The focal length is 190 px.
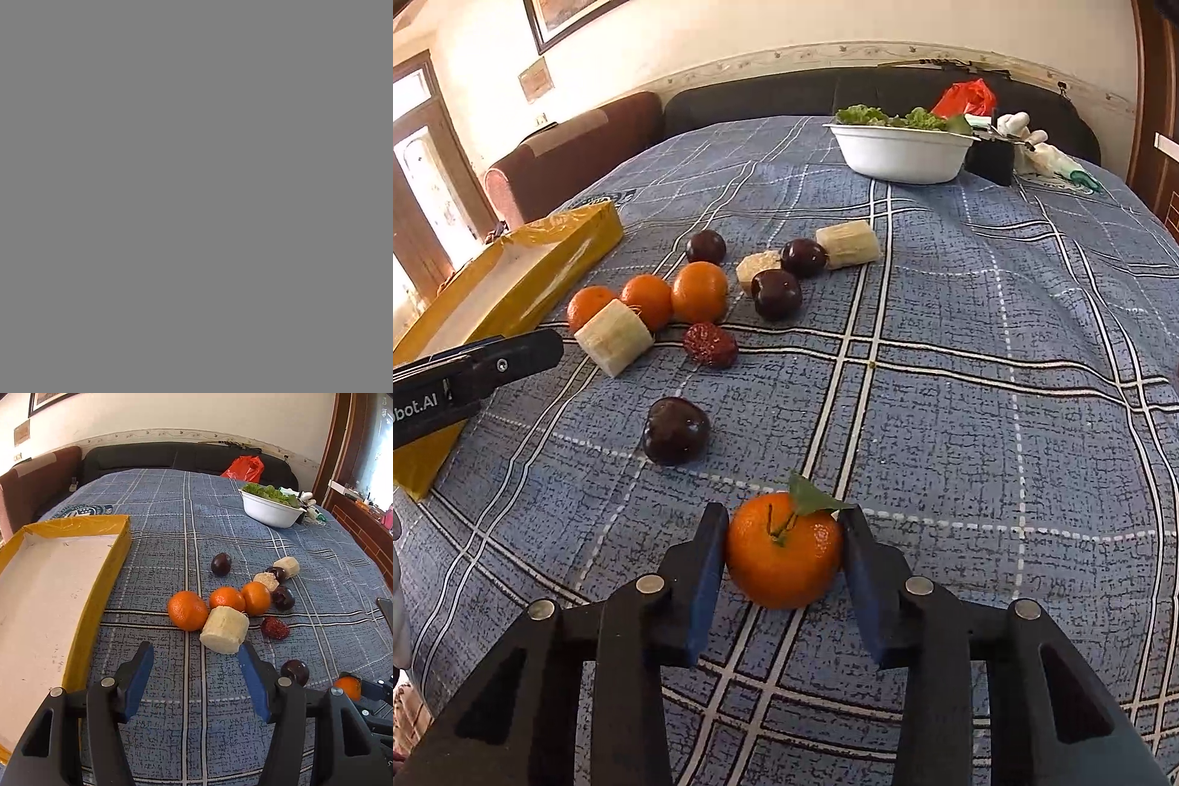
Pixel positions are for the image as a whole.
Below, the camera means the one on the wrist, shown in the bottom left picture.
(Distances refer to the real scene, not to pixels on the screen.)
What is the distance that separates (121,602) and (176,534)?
15.3 centimetres

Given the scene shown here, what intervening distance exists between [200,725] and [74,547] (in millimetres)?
288

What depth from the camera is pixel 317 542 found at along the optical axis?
1.074 feet

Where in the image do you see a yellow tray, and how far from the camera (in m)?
(101, 587), 0.157 m

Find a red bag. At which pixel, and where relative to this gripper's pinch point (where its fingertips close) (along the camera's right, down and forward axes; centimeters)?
[244,467], offset (28.9, -77.9, 79.2)

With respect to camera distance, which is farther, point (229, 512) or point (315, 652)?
point (229, 512)

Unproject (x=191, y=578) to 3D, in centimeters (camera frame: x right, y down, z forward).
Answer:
(-0.6, -1.3, 22.6)

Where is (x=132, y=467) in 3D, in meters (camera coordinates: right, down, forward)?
(-0.508, -0.982, 1.190)

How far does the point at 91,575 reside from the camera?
0.682 feet

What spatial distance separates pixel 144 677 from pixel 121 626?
0.091 m

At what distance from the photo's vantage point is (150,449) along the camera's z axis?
1.145 metres

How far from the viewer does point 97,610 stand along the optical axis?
15.1cm

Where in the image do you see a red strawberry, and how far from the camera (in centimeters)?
(275, 627), 17.1 centimeters

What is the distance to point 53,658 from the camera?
0.128m

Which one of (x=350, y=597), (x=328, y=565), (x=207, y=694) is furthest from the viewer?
(x=328, y=565)

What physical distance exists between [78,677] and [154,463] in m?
1.539

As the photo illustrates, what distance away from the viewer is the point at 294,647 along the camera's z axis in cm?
17.2

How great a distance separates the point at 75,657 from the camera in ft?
0.344

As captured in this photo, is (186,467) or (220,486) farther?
(186,467)

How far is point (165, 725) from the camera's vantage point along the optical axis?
11.2cm
